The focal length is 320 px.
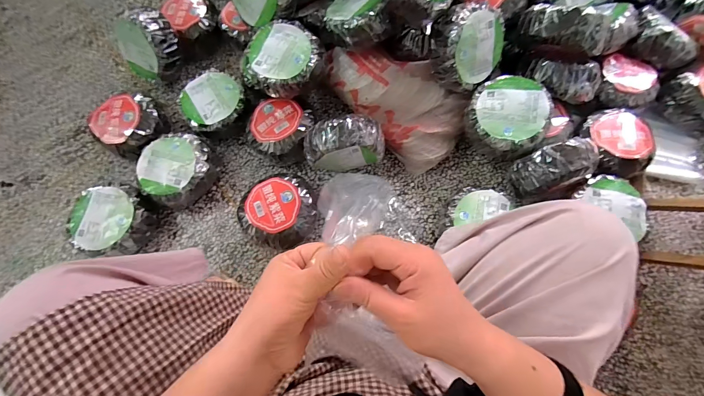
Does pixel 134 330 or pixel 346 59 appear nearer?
pixel 134 330

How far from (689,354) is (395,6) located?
1.01m

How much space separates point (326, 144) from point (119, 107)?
0.57 metres

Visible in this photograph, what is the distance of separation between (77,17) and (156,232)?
2.611 feet

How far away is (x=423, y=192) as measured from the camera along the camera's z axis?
0.86 metres

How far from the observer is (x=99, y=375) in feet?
1.08

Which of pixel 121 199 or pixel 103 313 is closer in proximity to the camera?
pixel 103 313

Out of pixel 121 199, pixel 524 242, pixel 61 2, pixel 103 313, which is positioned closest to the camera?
pixel 103 313

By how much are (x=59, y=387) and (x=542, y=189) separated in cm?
83.9

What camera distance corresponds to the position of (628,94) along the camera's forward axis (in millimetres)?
834

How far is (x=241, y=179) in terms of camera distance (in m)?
0.88

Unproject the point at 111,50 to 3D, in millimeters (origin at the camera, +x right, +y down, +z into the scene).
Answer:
(-744, -457, 1002)

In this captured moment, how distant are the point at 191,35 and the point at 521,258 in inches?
38.87

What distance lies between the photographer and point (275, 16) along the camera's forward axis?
2.650 ft

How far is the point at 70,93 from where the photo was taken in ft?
3.15

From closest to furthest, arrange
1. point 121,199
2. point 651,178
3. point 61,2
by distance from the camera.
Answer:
1. point 121,199
2. point 651,178
3. point 61,2

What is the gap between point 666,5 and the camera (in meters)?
0.93

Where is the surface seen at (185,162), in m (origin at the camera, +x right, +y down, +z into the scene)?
(-0.406, -0.087, 0.786)

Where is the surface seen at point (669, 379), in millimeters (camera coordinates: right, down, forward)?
(706, 404, 719)

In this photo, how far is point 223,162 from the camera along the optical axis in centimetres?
89.4

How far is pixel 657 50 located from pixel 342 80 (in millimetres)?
818

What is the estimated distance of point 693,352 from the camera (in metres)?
0.73

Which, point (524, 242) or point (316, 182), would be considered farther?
point (316, 182)
